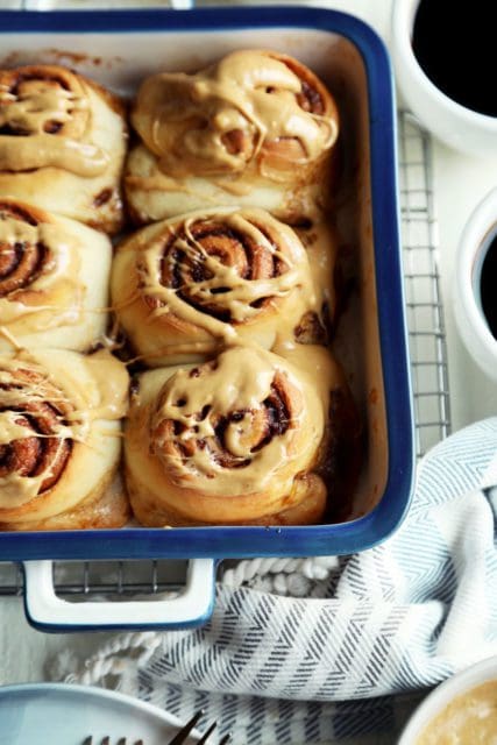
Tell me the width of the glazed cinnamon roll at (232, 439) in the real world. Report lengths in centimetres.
9.8

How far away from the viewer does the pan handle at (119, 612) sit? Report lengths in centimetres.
65.4

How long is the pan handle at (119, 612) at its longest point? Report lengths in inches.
3.1

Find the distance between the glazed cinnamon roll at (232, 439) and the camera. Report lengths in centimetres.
65.9

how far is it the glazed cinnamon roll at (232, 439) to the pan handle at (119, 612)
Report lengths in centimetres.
8.6

